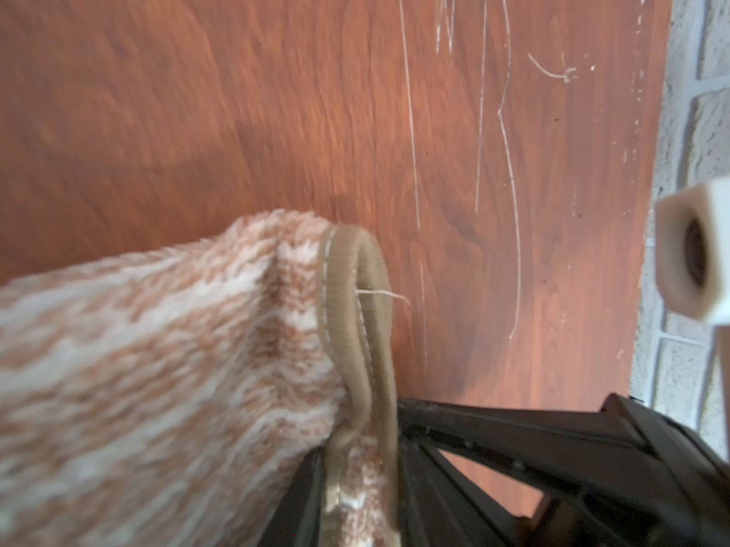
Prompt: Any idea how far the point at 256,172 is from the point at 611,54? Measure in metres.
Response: 0.245 metres

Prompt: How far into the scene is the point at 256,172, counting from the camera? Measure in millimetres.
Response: 86 millimetres

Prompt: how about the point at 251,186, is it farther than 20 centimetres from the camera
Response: no

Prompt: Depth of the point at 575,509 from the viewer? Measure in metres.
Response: 0.082 metres

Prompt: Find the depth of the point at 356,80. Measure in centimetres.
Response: 9.9 centimetres

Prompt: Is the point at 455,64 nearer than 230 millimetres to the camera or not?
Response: yes

